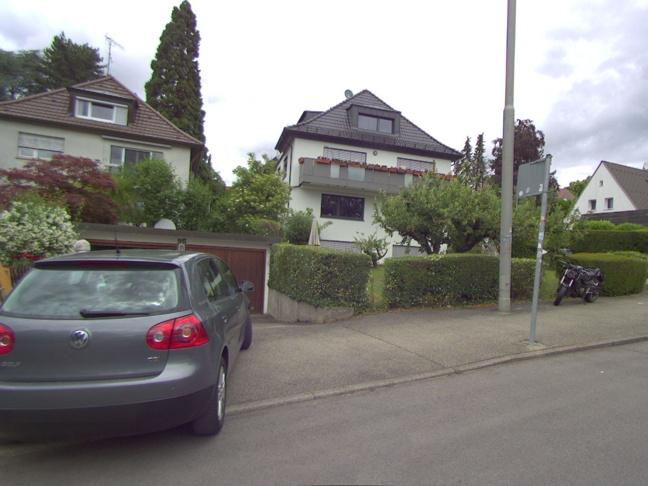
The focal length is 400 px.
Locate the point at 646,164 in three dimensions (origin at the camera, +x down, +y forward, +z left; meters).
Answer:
(-9.55, 47.88, -40.77)

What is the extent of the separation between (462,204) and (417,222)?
1.91m

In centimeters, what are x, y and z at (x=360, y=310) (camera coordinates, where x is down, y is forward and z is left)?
(141, 870, -81)

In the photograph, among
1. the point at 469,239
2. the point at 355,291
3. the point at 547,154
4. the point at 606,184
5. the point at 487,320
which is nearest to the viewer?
the point at 547,154

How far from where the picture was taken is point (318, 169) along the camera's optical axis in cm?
2300

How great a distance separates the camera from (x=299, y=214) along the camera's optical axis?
69.4 ft

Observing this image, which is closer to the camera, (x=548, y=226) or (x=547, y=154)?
(x=547, y=154)

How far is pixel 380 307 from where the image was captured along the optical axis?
29.7 feet

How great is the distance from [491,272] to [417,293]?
2213 millimetres

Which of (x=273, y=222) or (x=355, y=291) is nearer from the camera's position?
(x=355, y=291)

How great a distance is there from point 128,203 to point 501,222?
46.5 ft

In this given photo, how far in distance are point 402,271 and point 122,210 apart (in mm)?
12385

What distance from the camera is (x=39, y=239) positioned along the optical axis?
30.4 feet

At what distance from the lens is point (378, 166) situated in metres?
23.7

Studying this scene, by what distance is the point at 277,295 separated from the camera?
462 inches

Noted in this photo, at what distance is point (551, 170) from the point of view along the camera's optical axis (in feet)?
214

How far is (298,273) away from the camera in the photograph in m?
9.69

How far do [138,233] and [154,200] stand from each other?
225 inches

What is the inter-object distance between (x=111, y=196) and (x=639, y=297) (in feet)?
60.3

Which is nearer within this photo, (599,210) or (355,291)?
(355,291)

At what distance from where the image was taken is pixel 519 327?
6953 mm

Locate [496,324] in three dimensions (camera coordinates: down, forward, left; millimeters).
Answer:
(1455, 7184, -3197)

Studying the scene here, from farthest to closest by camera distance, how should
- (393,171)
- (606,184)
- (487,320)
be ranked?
(606,184)
(393,171)
(487,320)
